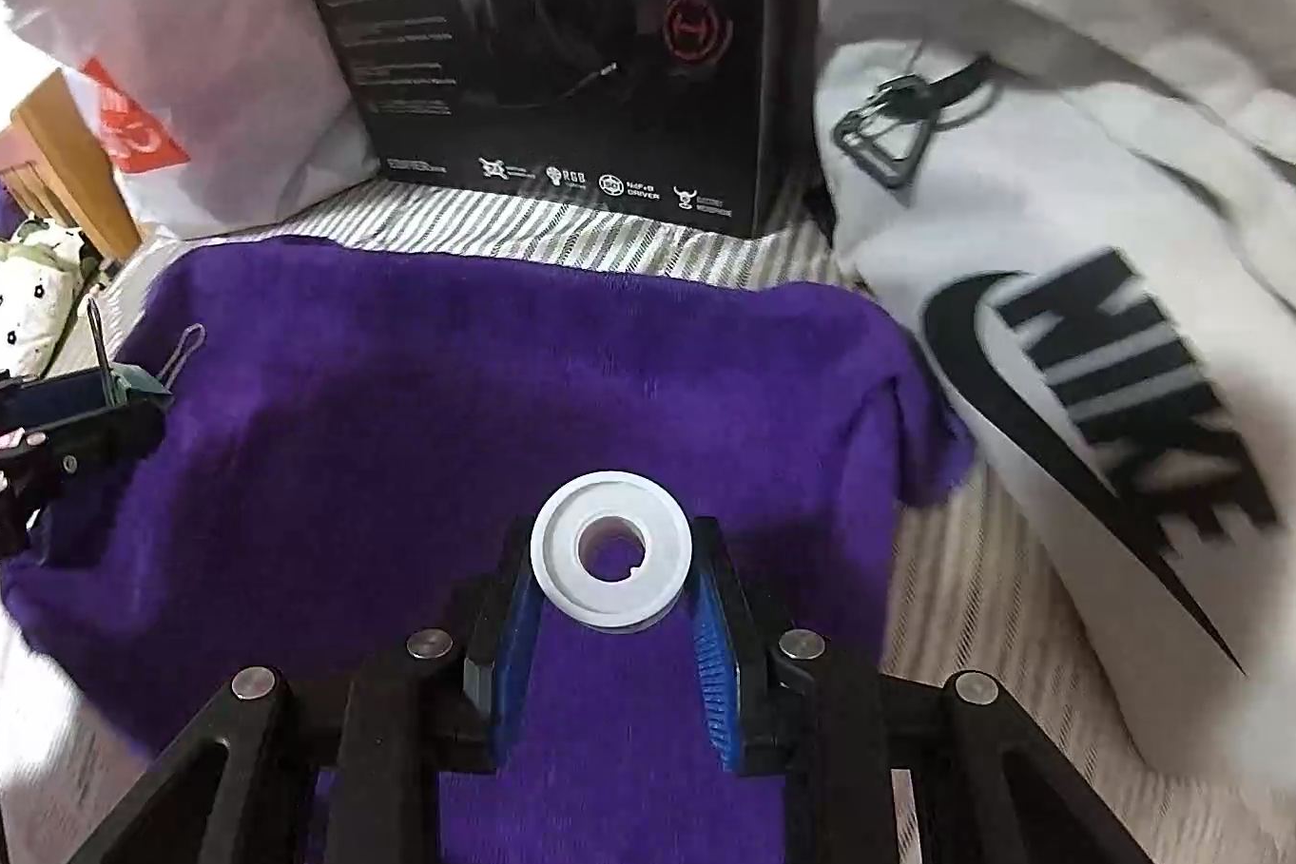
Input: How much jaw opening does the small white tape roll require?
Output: Somewhere near 2.8 centimeters.
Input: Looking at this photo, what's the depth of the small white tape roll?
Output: I'd say 10.3 centimeters.
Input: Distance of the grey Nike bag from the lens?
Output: 10.7 centimeters or so.
